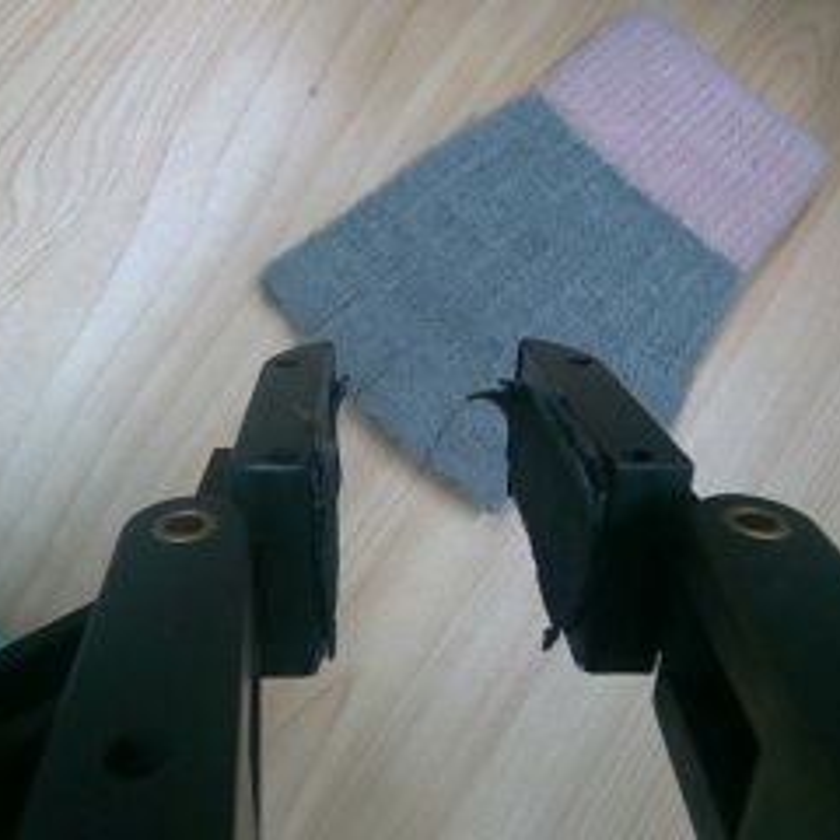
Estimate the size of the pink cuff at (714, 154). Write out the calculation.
Actual size ≈ 8.7 cm
Opposite edges: (583, 49), (793, 218)
Apparent size = √((793 − 583)² + (218 − 49)²) = 270 px
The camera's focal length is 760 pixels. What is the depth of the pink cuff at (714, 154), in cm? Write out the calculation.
Distance = focal length × actual size ÷ apparent size = 760 × 8.7 ÷ 270 = 24.5 cm
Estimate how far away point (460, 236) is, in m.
0.225
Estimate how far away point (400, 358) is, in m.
0.212
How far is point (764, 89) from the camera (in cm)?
25.2
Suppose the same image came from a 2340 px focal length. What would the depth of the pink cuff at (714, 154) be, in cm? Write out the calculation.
Distance = focal length × actual size ÷ apparent size = 2340 × 8.7 ÷ 270 = 75.4 cm
